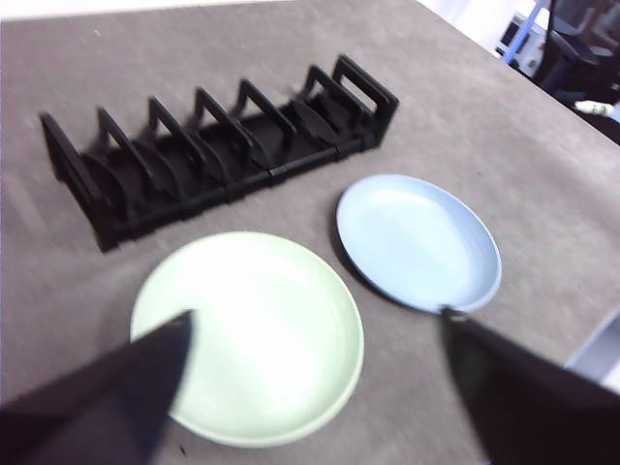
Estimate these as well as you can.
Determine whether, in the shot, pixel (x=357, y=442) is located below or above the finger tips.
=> Below
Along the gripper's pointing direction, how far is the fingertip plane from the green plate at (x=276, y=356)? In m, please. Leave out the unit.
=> 0.216
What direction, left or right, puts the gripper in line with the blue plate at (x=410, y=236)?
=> right
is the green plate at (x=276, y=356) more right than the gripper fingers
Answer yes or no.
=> No
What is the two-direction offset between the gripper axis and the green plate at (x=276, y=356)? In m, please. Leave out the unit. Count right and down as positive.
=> [-0.036, 0.169]
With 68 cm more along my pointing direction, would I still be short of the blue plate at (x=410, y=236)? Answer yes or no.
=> No
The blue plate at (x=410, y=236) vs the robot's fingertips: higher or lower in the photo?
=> Higher
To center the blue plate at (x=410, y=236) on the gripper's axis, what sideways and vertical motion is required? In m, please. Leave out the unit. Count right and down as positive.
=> [0.114, 0.121]
